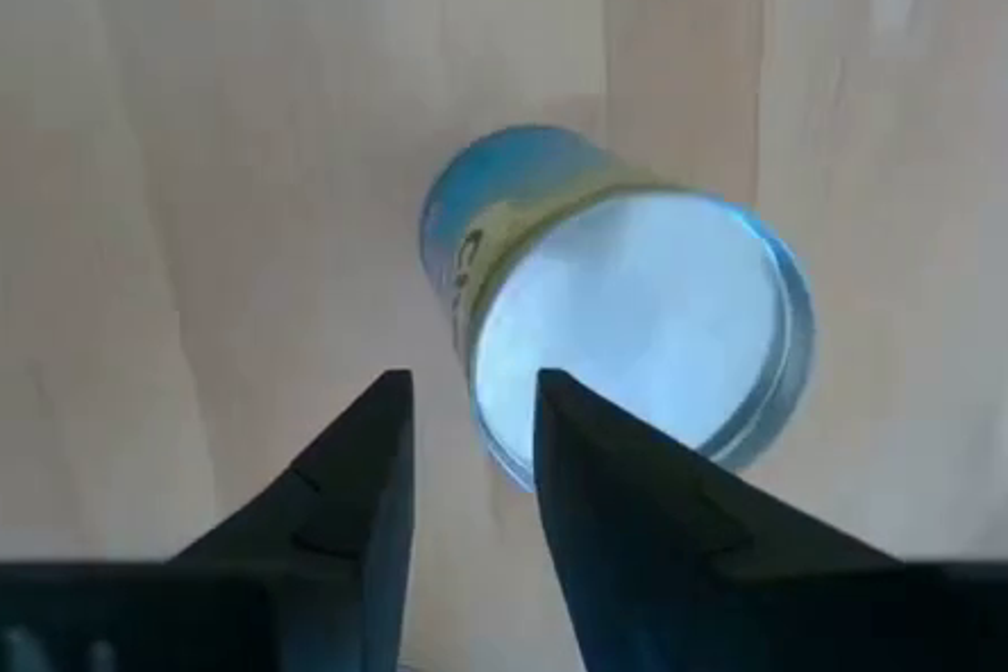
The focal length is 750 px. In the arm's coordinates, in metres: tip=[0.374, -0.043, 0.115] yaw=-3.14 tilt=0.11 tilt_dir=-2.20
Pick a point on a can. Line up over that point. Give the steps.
Can: at (616, 280)
Where the gripper would land: (405, 230)
Offset right in the image ≈ 0.033 m
Offset up in the image ≈ 0.010 m, ignoring height (the point only appears below the landing spot because of the viewpoint)
Image right, in the arm's axes = (cos(yaw), sin(yaw)) = (cos(-3.14), sin(-3.14)) = (-1.000, -0.002)
Image up, in the arm's axes = (-sin(yaw), cos(yaw)) = (0.002, -1.000)
Move = offset right * image right + offset up * image up = 0.033 * (-1.000, -0.002) + 0.010 * (0.002, -1.000) = (-0.033, -0.010) m
New position = tip + move = (0.374, -0.043) + (-0.033, -0.010) = (0.341, -0.053) m
Length of the move = sqrt((-0.033)^2 + (-0.010)^2) = 0.034 m
Lined up already (within 0.02 m)? 0.034 >= 0.02, so no
